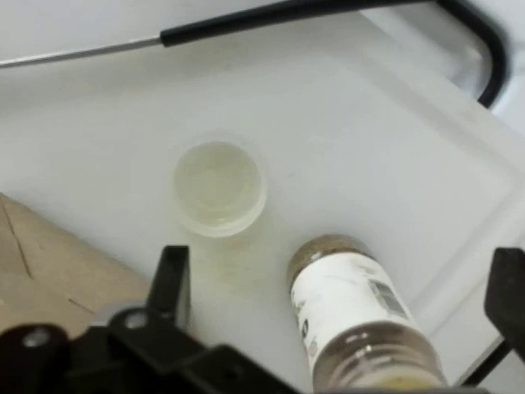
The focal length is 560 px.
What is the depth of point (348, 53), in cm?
24.5
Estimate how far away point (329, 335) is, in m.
0.199
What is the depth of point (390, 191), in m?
0.264
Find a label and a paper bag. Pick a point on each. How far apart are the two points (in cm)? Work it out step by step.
Label: pixel (344, 295), depth ≈ 21.4 cm
Paper bag: pixel (4, 273), depth ≈ 21.7 cm
Difference in the image plane ≈ 13.2 cm
Depth difference = 21.7 − 21.4 = 0.3 cm
Total distance = √(difference in the image plane² + depth difference²) = √(13.2² + 0.3²) = 13.2 cm
